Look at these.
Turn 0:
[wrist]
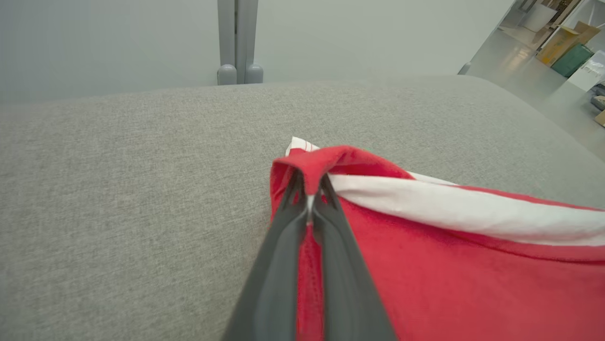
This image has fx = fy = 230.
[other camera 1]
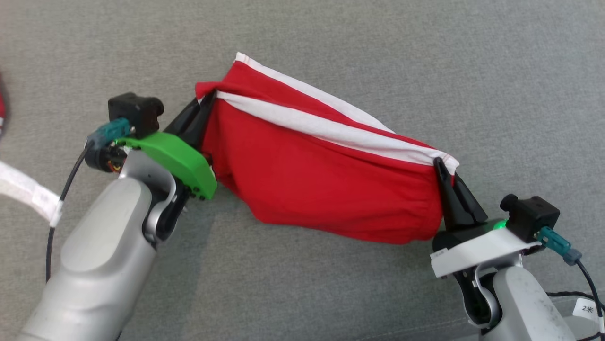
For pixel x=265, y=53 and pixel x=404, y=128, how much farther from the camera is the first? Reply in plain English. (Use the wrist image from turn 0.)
Around 27.2 cm deeper.

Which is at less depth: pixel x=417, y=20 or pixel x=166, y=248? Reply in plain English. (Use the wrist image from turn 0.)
Going with pixel x=166, y=248.

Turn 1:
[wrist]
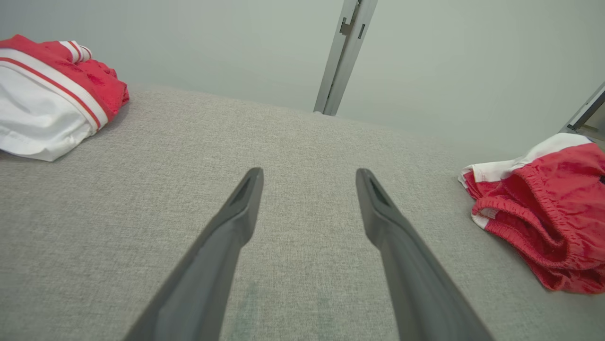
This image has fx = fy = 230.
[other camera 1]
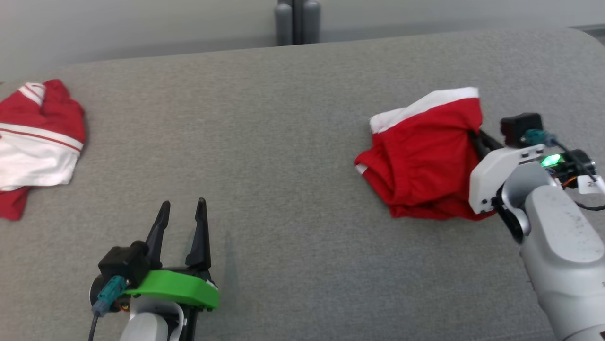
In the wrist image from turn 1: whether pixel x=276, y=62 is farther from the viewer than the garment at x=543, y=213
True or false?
True.

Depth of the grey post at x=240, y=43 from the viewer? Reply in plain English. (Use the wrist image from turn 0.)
It's roughly 49.1 cm from the lens.

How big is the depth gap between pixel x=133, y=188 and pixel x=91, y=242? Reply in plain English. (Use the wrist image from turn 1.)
Pixel x=133, y=188 is 3.9 cm farther back.

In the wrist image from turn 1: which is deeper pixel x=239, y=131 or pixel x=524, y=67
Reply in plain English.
Pixel x=524, y=67 lies farther out.

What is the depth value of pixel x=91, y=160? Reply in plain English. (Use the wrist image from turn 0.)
The depth is 15.4 cm.

